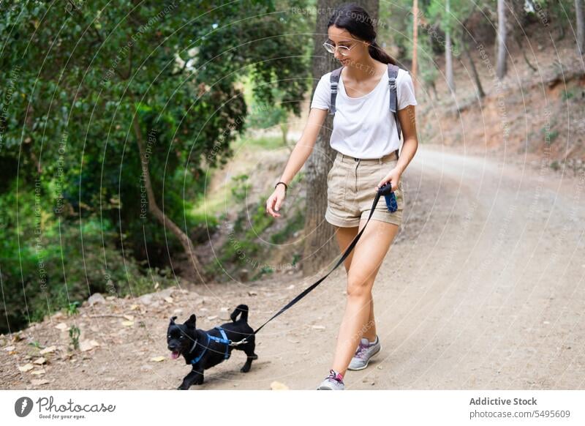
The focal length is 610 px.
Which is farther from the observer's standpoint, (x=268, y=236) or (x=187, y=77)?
(x=268, y=236)

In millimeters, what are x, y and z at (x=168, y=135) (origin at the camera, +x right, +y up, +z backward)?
(-2129, 1338, -10469)

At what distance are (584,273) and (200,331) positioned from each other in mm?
3984

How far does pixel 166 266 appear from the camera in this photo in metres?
12.1

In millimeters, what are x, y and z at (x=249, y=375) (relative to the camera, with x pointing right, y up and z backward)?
(-305, -1162, -4352)

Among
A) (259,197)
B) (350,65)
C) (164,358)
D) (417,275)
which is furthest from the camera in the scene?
(259,197)

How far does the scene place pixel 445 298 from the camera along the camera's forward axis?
564 centimetres

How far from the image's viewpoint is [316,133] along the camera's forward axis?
3.84 m

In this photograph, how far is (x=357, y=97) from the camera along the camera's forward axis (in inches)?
144

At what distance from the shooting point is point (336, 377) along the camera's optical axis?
344cm

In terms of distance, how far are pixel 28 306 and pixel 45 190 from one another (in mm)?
4008

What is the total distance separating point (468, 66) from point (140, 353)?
945 inches

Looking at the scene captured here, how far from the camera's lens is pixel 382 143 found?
11.9 feet

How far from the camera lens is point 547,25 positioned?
59.0 feet

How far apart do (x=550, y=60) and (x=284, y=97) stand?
1210cm

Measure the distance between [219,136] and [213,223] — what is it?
5631 millimetres

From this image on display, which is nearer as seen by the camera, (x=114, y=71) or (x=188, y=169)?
(x=114, y=71)

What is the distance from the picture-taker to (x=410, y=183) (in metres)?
11.8

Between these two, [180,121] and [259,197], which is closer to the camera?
[180,121]

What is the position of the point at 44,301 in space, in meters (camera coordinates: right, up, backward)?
(-3.56, -1.28, -8.75)

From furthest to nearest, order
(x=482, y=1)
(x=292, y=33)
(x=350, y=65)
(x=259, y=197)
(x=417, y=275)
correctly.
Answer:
(x=482, y=1) > (x=259, y=197) > (x=292, y=33) > (x=417, y=275) > (x=350, y=65)

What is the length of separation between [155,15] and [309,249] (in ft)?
11.8

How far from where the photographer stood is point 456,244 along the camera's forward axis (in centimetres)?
728
